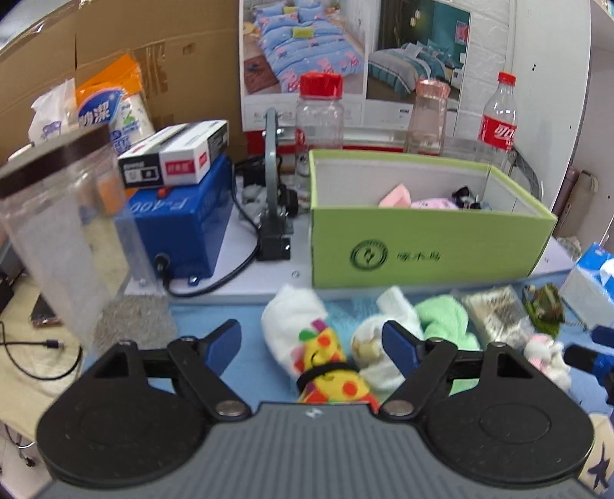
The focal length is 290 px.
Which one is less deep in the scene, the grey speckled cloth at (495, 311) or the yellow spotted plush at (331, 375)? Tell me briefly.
The yellow spotted plush, by the look of it.

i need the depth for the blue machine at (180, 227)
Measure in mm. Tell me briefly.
Somewhere near 245 millimeters.

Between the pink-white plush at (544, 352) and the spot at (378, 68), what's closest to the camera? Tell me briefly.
That's the pink-white plush at (544, 352).

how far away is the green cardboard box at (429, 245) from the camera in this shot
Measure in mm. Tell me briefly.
Approximately 250 millimeters.

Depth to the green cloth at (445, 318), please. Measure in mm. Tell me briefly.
Roughly 208 millimeters from the viewpoint.

